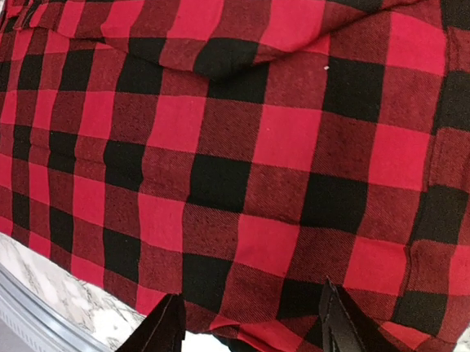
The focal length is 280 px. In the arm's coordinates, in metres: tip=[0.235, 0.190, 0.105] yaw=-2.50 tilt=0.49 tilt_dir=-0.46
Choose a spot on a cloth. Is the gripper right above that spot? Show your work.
Cloth: at (232, 140)
Spot straight below the gripper: (276, 239)
Offset right in the image ≈ -0.030 m
Offset up in the image ≈ 0.066 m
Image right, in the arm's axes = (cos(yaw), sin(yaw)) = (cos(-2.50), sin(-2.50)) = (-0.801, -0.598)
Image up, in the arm's axes = (-sin(yaw), cos(yaw)) = (0.598, -0.801)
Move = offset right * image right + offset up * image up = -0.030 * (-0.801, -0.598) + 0.066 * (0.598, -0.801) = (0.063, -0.035) m
Goal = tip + move = (0.235, 0.190) + (0.063, -0.035) = (0.298, 0.155) m
Length of the move = sqrt(0.063^2 + (-0.035)^2) = 0.072 m
Lined up (within 0.02 m)? 0.072 >= 0.02, so no
